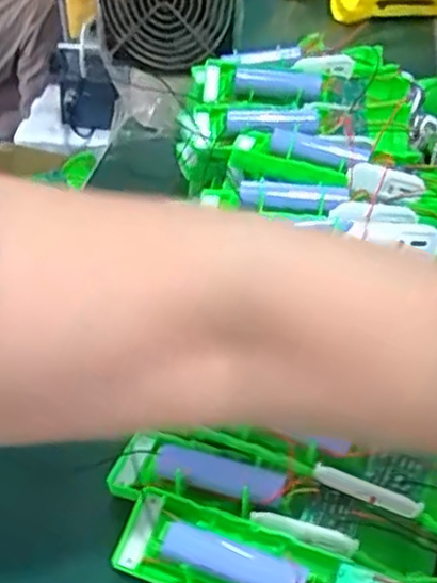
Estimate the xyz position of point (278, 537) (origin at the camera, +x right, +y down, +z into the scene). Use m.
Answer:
(0.028, 0.114, 0.331)

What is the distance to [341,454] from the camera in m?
0.348

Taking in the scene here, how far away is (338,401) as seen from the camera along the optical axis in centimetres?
26.1

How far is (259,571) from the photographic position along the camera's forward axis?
0.312 m

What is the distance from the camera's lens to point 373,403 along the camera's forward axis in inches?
10.27

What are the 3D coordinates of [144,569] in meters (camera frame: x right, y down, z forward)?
(-0.036, 0.135, 0.340)

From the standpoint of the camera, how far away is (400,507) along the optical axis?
33.3cm

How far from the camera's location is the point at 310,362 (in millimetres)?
253

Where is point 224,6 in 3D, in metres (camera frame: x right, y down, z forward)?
(0.004, -0.249, 0.706)

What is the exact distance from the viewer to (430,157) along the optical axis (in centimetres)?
59.3

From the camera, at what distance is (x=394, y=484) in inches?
13.27

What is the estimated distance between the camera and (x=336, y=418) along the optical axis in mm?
265
